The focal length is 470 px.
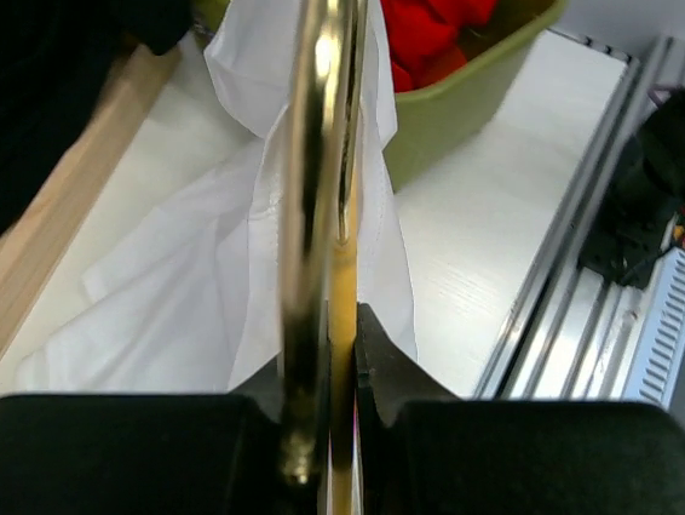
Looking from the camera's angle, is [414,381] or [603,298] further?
[603,298]

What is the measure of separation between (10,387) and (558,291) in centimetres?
50.6

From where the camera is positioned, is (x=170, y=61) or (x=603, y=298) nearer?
(x=603, y=298)

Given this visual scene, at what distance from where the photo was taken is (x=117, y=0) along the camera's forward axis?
0.411 m

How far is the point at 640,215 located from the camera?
47.2cm

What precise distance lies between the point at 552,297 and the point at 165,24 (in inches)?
17.54

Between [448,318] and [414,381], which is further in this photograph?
[448,318]

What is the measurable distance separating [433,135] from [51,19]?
1.176ft

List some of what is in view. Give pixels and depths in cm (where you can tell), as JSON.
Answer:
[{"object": "hanger", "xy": [343, 309]}, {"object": "t-shirt", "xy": [206, 285], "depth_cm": 45.0}]

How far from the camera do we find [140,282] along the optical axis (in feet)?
1.472

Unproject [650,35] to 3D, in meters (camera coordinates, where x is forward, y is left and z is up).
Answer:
(0.647, -0.436, 0.313)

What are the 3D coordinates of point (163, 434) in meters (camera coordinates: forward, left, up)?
(0.033, 0.012, -0.012)

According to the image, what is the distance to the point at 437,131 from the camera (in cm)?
42.2

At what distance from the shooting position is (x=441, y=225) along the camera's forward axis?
1.608 ft

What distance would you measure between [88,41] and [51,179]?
0.135 metres

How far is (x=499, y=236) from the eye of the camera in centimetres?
48.7

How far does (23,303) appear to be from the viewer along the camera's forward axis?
16.69 inches

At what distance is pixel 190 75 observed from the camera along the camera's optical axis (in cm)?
57.3
